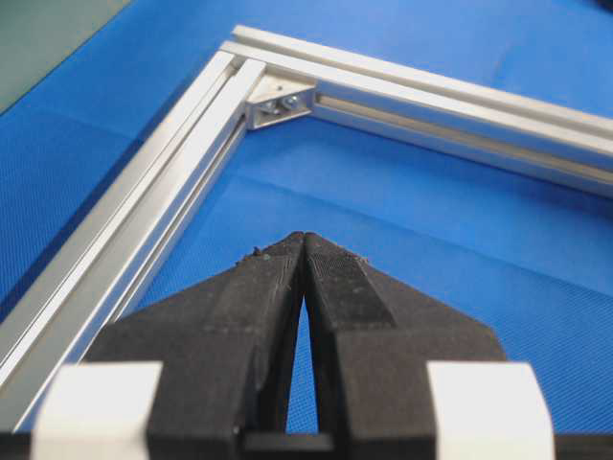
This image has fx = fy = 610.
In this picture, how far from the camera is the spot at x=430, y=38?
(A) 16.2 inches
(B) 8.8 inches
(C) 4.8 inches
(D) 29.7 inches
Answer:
A
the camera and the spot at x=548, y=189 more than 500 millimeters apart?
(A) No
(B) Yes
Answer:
A
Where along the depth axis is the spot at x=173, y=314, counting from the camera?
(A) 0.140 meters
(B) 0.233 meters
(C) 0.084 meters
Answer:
C
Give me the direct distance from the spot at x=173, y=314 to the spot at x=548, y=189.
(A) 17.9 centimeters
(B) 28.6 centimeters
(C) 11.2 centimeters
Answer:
B
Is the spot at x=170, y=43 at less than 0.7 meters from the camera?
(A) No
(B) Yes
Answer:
B
